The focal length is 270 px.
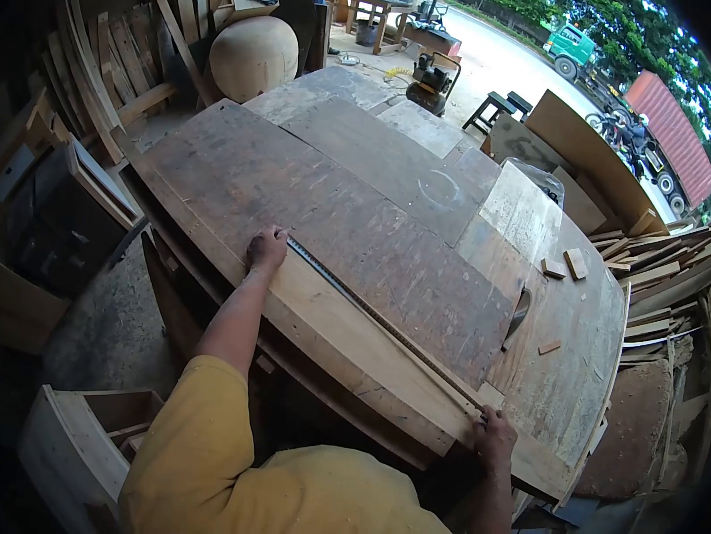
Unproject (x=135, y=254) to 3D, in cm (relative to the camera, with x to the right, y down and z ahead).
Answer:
(-148.1, -8.7, 139.7)

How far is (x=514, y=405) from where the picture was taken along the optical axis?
1.846 feet

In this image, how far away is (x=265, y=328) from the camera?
0.517 metres

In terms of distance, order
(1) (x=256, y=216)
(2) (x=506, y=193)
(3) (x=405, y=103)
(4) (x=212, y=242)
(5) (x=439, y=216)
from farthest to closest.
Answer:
(3) (x=405, y=103) → (2) (x=506, y=193) → (5) (x=439, y=216) → (1) (x=256, y=216) → (4) (x=212, y=242)

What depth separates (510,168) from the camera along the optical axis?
95.8cm

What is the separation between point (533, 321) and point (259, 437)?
38.77 inches

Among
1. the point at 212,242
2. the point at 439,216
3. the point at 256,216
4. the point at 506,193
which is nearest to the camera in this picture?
the point at 212,242

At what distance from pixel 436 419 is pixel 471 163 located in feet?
2.790

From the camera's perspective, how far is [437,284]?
652 millimetres

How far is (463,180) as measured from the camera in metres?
0.836

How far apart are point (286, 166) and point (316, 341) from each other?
1.594ft

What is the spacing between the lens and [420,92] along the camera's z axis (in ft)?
6.867

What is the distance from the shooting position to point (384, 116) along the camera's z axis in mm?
913

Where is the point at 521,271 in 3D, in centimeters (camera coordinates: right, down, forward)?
(51.9, 1.3, 73.7)

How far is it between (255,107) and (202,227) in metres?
0.550

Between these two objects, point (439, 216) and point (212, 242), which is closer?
point (212, 242)

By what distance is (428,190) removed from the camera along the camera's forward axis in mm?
778

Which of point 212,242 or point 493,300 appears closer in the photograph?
point 212,242

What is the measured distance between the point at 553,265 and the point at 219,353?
3.230 feet

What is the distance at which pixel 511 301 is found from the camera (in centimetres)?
66.4

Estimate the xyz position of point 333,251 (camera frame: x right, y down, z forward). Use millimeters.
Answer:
(-51, -36, 637)

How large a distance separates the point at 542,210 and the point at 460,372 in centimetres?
77.4

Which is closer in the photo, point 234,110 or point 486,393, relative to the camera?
point 486,393
